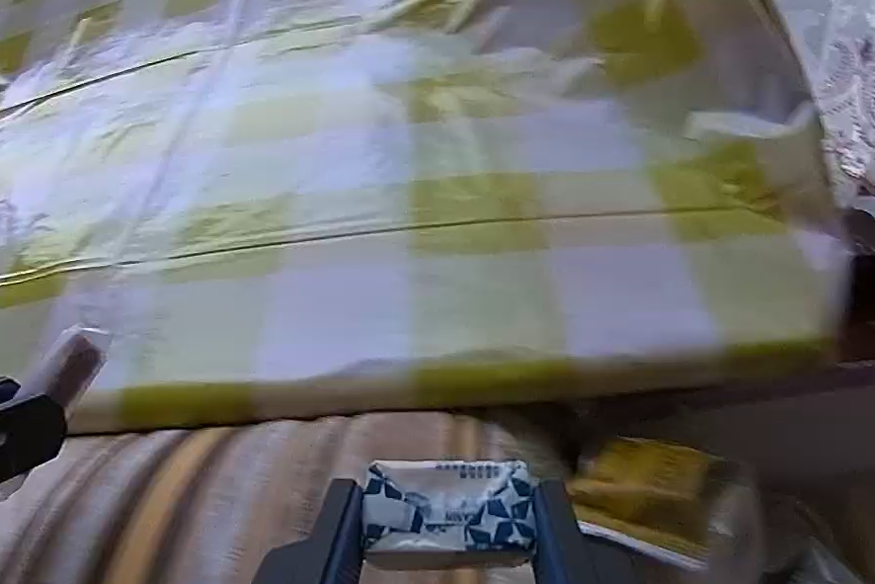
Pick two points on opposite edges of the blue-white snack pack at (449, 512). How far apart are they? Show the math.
Actual size ≈ 2.1 cm
Edge pixels: (449, 460), (449, 567)
Size in the image = 567 − 460 = 107 px
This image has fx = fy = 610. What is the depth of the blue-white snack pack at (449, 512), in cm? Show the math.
Distance from the camera = focal length × actual size ÷ size in the image = 610 × 2.1 ÷ 107 = 12.0 cm
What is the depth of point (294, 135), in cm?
31.4
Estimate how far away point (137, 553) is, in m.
0.138
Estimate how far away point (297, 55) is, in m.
0.381
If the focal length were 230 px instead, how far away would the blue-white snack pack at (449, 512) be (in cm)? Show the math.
Distance from the camera = focal length × actual size ÷ size in the image = 230 × 2.1 ÷ 107 = 4.5 cm
